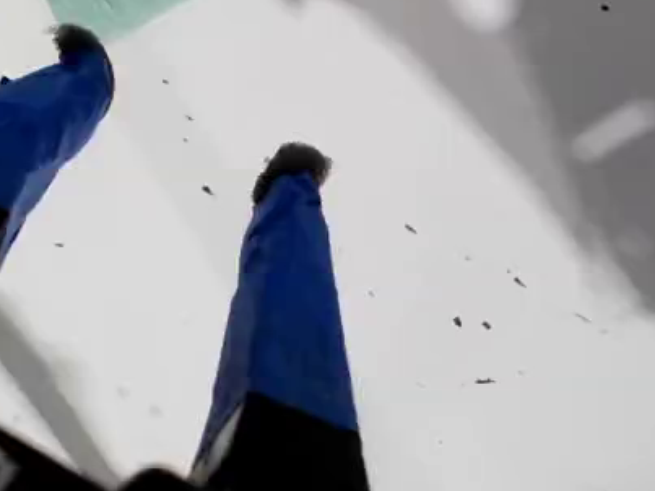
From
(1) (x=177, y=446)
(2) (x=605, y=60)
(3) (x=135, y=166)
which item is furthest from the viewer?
(1) (x=177, y=446)

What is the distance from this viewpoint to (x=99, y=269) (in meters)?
0.309

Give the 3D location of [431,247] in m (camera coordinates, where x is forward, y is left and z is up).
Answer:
(0.246, -0.031, -0.001)

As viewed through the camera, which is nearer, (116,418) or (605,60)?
(605,60)

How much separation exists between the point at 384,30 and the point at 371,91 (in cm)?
1.9

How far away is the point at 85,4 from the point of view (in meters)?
0.233

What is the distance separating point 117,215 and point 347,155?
98 millimetres

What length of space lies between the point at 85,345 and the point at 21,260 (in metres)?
0.048

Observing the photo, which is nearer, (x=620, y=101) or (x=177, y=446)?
(x=620, y=101)

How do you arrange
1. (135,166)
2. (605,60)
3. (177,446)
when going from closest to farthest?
1. (605,60)
2. (135,166)
3. (177,446)

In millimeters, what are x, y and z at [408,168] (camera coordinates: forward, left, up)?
(231, -23, 22)

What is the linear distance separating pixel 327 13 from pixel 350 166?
4.8 cm

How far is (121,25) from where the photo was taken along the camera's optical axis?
234mm

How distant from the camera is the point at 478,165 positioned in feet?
0.729

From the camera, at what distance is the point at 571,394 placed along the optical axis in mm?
263

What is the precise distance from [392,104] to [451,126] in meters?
0.017

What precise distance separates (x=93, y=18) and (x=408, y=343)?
147 mm

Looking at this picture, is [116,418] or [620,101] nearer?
[620,101]

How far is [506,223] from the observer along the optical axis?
0.759 feet

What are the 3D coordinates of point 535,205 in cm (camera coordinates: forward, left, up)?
(22.4, -5.6, 1.1)

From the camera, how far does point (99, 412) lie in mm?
375

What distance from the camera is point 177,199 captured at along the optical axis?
0.270 m

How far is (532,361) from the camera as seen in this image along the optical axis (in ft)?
0.854
